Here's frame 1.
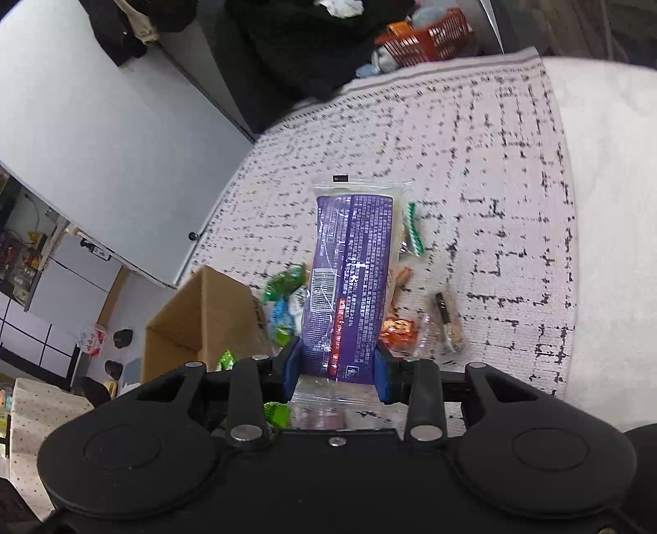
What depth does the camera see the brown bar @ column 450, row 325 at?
21.5 cm.

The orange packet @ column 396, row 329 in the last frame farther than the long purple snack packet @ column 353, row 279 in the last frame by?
10.3 cm.

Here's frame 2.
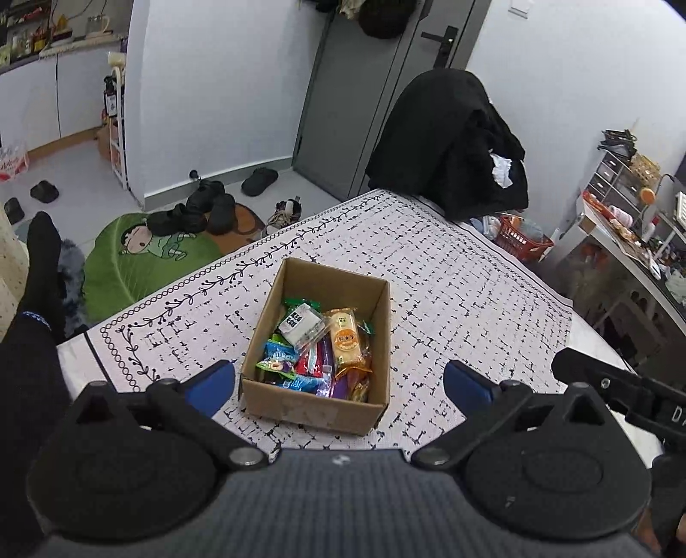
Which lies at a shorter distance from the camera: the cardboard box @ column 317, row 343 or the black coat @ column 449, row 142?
The cardboard box.

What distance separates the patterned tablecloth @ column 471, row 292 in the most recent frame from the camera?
61.3 cm.

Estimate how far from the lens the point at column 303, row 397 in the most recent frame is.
29.6 cm.

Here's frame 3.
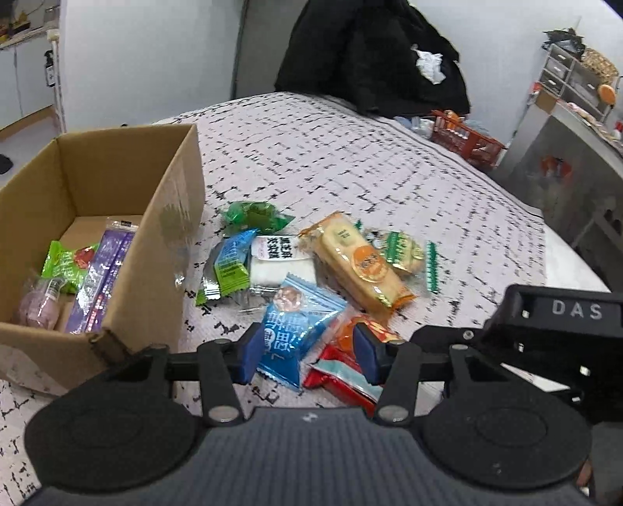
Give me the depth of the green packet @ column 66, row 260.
16.9 cm.

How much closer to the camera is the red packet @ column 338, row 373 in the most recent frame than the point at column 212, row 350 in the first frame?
9.3 cm.

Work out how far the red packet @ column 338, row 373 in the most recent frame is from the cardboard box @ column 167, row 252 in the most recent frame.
12.0 cm.

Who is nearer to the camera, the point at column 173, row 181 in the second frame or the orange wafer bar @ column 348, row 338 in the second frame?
The orange wafer bar @ column 348, row 338 in the second frame.

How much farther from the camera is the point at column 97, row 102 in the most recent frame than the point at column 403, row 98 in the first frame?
44.9 cm.

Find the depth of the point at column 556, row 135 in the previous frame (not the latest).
84.4 cm.

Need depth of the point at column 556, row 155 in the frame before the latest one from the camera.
87.4 cm.

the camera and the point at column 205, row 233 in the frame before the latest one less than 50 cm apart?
No.

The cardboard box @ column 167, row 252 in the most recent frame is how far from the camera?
14.5 cm.

